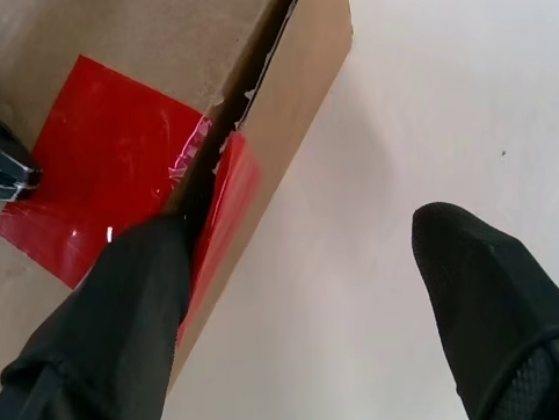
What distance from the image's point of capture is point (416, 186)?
0.495 feet

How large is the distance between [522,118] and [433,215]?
0.256 feet

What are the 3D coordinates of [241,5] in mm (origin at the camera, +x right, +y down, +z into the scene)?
(-8, -45, 99)

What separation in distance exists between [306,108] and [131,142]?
6.0cm

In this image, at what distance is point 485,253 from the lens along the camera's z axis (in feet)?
0.237

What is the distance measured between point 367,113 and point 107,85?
87 millimetres

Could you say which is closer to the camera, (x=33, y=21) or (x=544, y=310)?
(x=544, y=310)

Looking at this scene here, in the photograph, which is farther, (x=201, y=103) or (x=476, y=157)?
(x=476, y=157)

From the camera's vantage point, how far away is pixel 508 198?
0.144 meters

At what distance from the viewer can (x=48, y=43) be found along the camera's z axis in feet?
0.376

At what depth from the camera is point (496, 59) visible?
15.0 cm

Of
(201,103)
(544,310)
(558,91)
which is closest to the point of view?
(544,310)

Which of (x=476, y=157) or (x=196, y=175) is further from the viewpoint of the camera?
(x=476, y=157)

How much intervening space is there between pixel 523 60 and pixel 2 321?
0.558ft

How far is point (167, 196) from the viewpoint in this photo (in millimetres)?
100

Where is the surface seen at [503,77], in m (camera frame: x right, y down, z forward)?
(0.075, -0.044, 0.149)

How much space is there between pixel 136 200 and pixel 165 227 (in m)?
0.017

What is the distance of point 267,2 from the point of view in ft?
0.320

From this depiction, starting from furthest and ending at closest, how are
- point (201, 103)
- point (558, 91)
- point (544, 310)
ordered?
point (558, 91) > point (201, 103) > point (544, 310)

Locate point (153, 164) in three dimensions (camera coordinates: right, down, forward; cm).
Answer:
(-2.8, -1.0, 10.2)

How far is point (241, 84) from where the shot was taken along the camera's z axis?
0.103 meters

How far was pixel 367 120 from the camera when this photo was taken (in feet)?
0.516

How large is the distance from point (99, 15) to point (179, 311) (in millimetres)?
75
